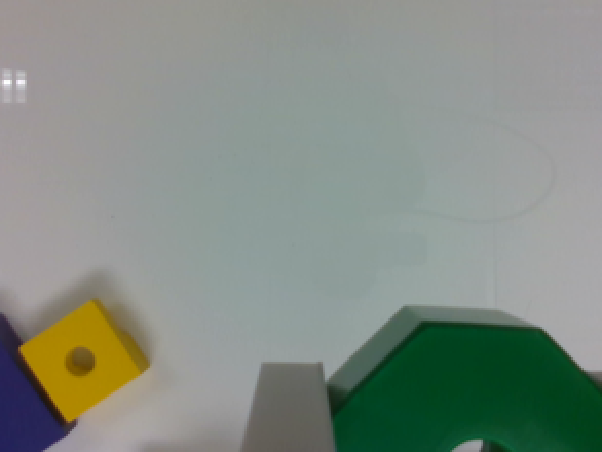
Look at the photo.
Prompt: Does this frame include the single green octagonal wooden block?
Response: yep

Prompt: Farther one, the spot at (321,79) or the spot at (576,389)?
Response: the spot at (321,79)

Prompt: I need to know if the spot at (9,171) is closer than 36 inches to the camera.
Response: yep

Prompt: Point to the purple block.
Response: (7,403)

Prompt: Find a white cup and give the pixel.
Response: I can't answer that: there isn't a white cup in the photo.

